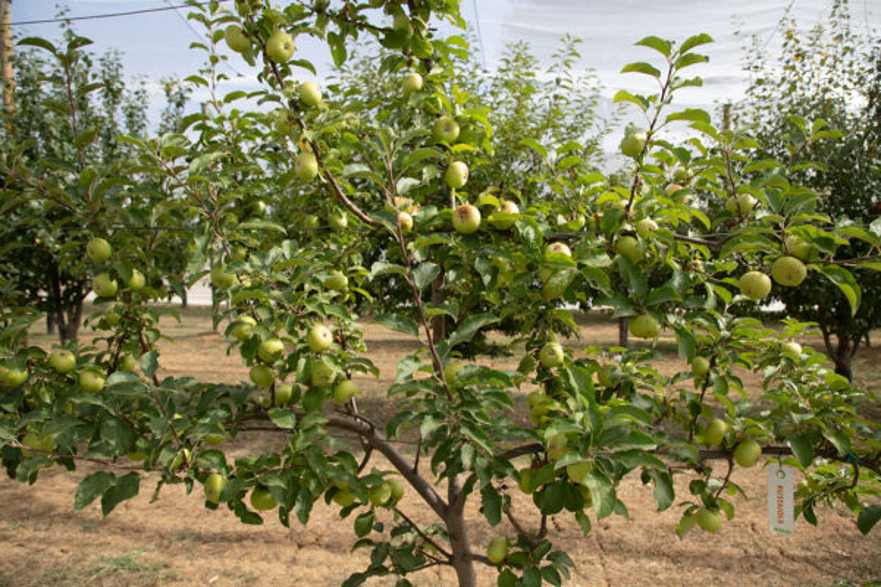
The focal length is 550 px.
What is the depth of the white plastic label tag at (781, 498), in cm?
164.6
